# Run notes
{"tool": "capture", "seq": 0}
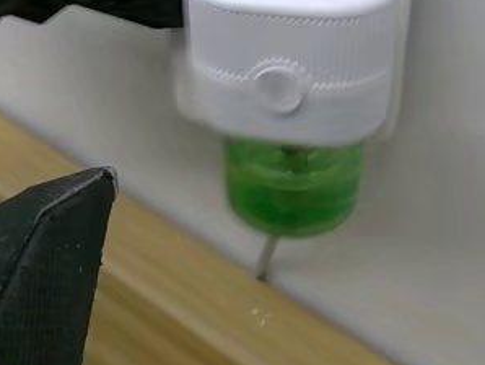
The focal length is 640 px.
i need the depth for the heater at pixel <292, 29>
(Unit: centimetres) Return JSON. {"estimate_cm": 15.6}
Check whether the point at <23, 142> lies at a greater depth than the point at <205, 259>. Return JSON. {"estimate": true}
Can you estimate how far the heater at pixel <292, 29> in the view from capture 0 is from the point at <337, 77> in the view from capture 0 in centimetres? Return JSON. {"estimate_cm": 1.7}
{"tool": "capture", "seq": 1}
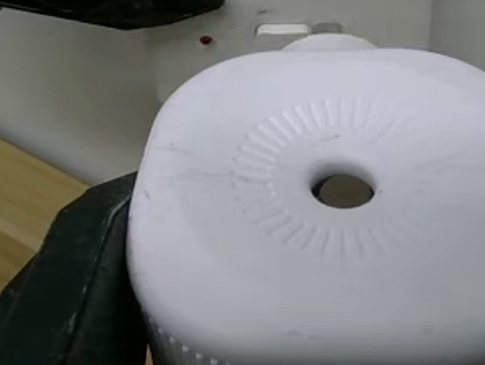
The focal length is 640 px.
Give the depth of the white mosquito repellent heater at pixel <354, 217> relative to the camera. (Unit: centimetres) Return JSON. {"estimate_cm": 7.5}
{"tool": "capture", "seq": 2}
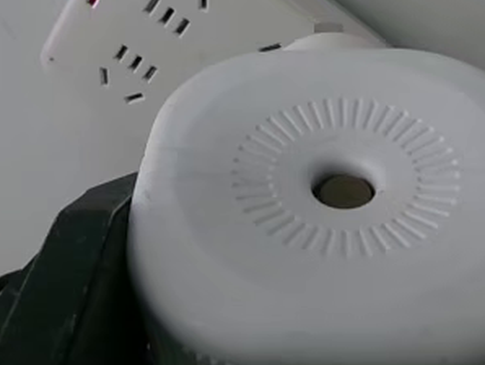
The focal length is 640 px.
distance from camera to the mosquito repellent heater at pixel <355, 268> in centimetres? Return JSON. {"estimate_cm": 7.3}
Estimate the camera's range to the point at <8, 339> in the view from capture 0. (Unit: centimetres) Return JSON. {"estimate_cm": 6.8}
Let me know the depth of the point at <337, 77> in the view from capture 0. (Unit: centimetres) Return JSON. {"estimate_cm": 16.2}
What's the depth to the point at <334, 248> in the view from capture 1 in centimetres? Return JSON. {"estimate_cm": 7.2}
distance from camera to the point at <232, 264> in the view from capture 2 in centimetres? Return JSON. {"estimate_cm": 7.3}
